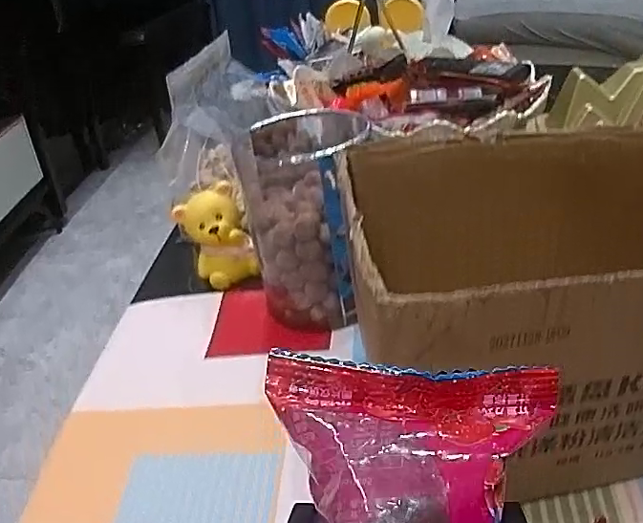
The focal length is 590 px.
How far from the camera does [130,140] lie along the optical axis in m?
2.365

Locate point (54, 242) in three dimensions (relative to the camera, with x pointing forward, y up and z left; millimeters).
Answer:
(1668, 86, 813)

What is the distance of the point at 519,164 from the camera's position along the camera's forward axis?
32.9cm

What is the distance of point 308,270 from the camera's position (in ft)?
1.356

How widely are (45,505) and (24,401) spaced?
86.2cm

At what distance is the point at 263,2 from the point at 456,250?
2.452 meters

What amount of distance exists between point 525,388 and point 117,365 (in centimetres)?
39.8

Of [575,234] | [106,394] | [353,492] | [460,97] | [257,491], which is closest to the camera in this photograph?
[353,492]

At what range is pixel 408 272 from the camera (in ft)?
1.202

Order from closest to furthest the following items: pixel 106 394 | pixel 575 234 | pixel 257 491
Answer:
pixel 257 491
pixel 575 234
pixel 106 394

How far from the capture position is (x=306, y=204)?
1.265 feet

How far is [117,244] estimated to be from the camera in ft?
5.122

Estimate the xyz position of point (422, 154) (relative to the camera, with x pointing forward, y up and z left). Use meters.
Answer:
(0.325, 0.061, -0.055)

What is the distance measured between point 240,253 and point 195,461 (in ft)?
0.664

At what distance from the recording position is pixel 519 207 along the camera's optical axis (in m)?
0.344

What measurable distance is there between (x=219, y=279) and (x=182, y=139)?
14.0 centimetres

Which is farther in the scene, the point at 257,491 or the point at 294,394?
the point at 257,491

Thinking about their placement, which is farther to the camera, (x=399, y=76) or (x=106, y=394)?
(x=399, y=76)

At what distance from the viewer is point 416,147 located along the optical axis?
32.4 centimetres

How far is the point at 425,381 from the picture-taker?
106mm

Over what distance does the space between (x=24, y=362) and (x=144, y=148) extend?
4.054ft

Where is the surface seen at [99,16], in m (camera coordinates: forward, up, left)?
(1.692, 0.806, 0.724)

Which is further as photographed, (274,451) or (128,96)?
(128,96)
